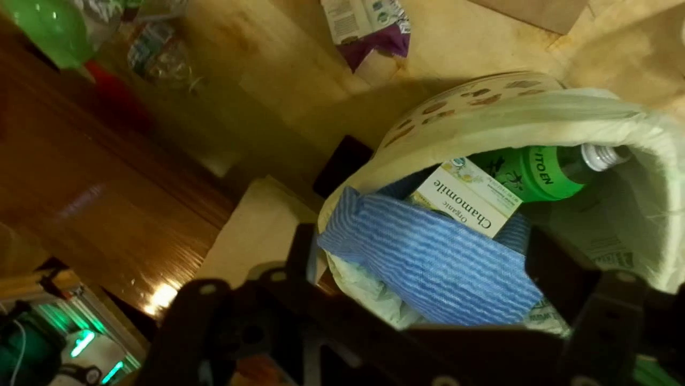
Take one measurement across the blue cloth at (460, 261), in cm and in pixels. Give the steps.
Real size: about 17.6 cm
Edge pixels: (339, 203), (540, 300)
Apparent size = sqrt((540 - 339)^2 + (300 - 203)^2) = 223 px
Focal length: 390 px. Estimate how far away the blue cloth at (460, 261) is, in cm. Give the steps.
Distance = focal length * real size / apparent size = 390 * 17.6 / 223 = 30.8 cm
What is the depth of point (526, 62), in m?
0.43
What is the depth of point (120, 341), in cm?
122.7
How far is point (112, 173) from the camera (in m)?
0.45
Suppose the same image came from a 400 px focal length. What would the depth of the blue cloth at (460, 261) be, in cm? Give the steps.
Distance = focal length * real size / apparent size = 400 * 17.6 / 223 = 31.6 cm
